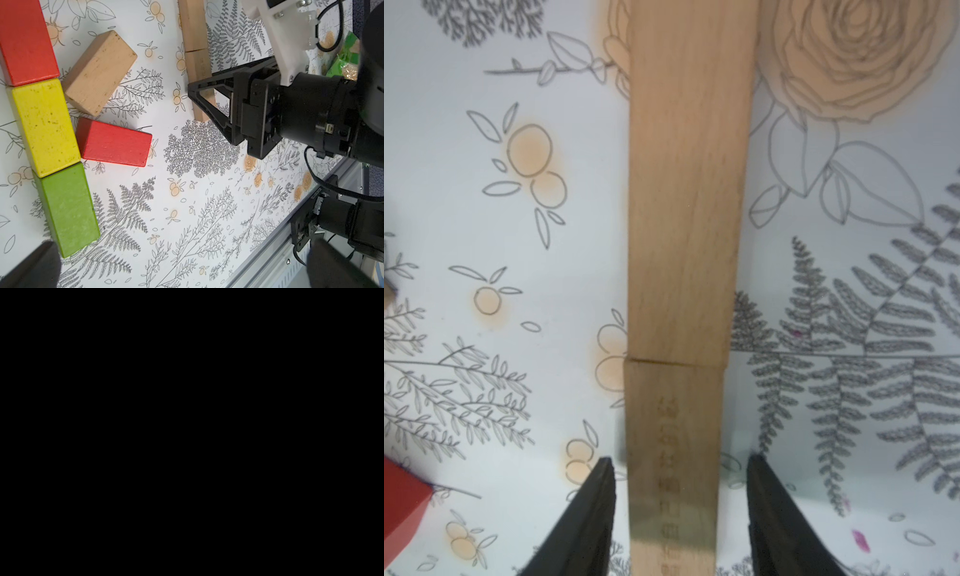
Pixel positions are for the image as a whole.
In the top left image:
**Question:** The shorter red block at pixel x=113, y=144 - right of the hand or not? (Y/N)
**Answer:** N

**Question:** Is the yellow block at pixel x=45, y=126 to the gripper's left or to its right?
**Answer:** left

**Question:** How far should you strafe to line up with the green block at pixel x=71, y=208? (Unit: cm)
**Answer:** left 7.9

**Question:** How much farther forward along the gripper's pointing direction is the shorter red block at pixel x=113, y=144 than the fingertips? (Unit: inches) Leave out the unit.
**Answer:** 4.3

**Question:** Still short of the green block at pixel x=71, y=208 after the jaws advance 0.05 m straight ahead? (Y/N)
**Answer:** Y

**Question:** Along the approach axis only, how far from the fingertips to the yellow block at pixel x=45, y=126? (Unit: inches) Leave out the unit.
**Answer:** 3.4

